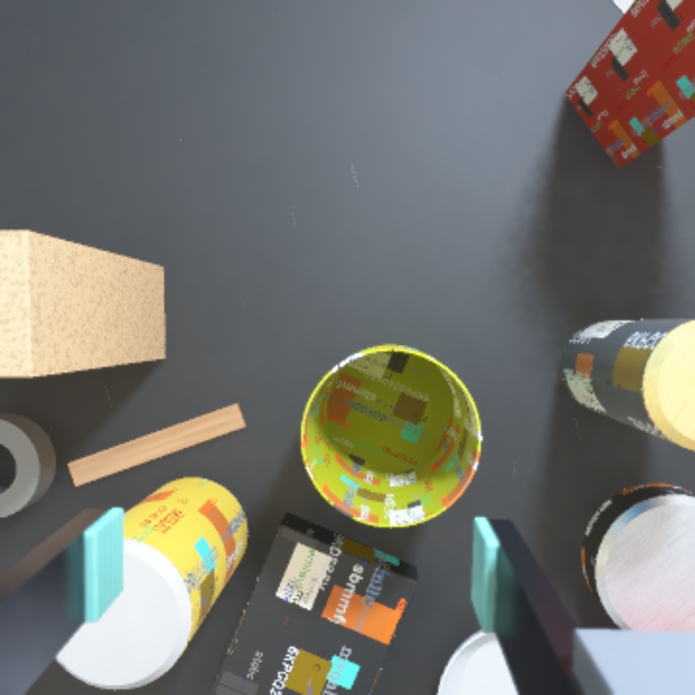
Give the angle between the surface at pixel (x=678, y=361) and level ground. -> 1°
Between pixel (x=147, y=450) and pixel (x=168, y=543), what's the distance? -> 4.5 inches
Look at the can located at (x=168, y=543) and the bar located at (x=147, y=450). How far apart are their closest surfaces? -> 0.6 inches
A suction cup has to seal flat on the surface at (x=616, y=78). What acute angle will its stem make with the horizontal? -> 0°
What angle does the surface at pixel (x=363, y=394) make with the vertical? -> 90°
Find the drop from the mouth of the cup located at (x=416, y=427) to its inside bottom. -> 3.9 inches
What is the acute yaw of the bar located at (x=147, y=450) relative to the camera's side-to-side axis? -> 20°
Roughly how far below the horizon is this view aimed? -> 86°
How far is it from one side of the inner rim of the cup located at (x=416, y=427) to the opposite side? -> 3.0 inches
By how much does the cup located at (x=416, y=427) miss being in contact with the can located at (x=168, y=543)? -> 2.6 inches
